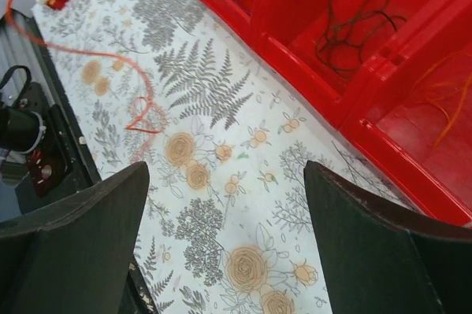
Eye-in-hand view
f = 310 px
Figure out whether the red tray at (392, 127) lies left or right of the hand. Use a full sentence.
To bring the tool in line with the red tray at (392, 127), nudge it right.
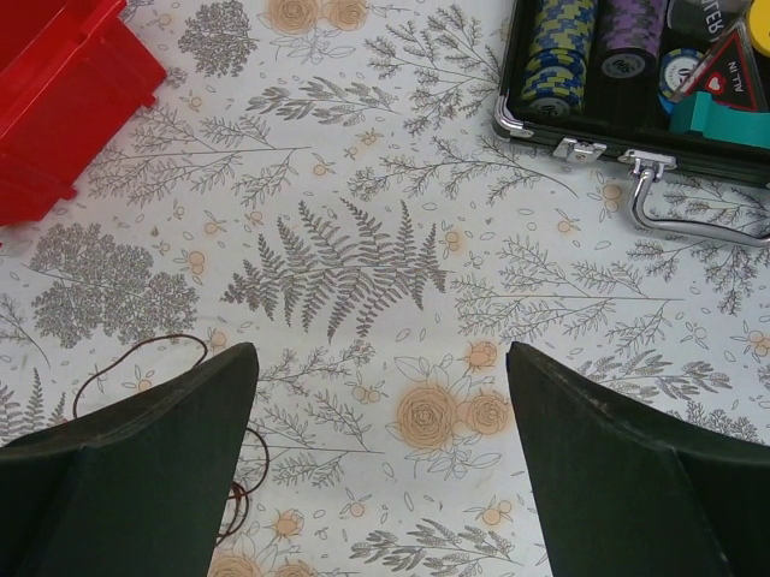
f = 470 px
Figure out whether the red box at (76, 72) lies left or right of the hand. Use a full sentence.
To bring the tool in line with the red box at (76, 72), nudge it left.
